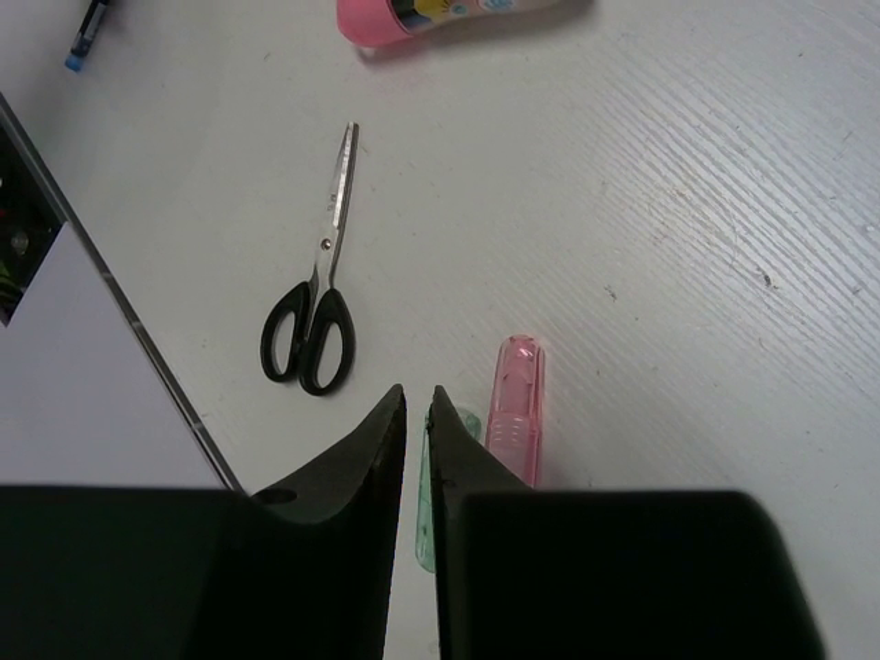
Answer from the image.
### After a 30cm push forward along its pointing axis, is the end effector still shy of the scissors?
No

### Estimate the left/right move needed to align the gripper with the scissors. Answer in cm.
6.7 to the left

